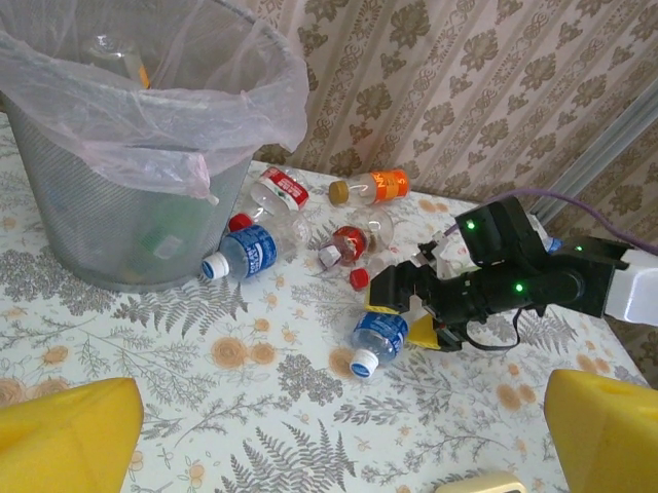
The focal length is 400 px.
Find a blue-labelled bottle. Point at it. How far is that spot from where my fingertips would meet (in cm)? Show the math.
Where the fingertips would meet: pixel (340, 393), depth ≈ 9.4 cm
Blue-labelled bottle: pixel (250, 251), depth ≈ 50.9 cm
Forward = object depth - fingertip depth = 50.9 - 9.4 = 41.5 cm
Right of the fingertips ≈ -10.6 cm
Down from the fingertips ≈ -2.9 cm
Distance = √(forward² + right² + down²) = √(41.5² + (-10.6)² + (-2.9)²) = 42.9 cm
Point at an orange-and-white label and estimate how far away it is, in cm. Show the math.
Pixel: (392, 184)
Opposite edges: (388, 171), (393, 198)
Size in pixels = √((393 - 388)² + (198 - 171)²) = 27 px
Real size ≈ 5.2 cm
Distance from the camera = focal length · real size / size in pixels = 400 · 5.2 / 27 = 77.0 cm
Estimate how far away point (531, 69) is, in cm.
71.8
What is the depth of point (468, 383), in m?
0.57
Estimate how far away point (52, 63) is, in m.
0.26
